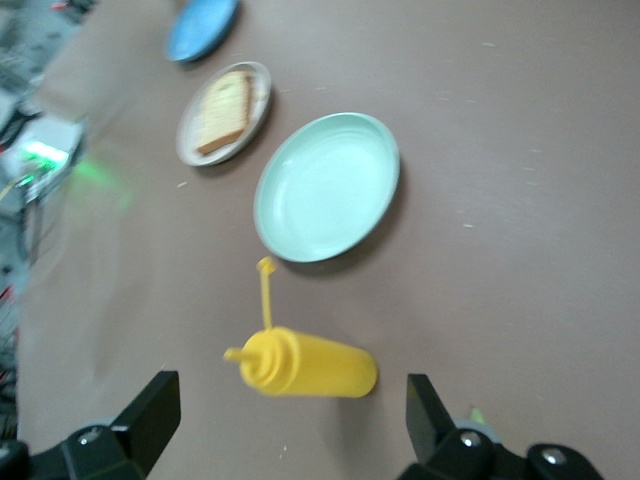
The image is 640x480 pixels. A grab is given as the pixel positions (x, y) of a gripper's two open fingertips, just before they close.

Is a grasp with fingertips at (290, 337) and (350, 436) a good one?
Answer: No

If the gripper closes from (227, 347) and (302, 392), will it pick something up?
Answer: Yes

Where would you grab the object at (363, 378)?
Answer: [[246, 316], [295, 401]]

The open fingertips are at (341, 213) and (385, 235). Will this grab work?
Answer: Yes

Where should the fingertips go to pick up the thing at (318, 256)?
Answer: [[352, 190], [409, 198]]

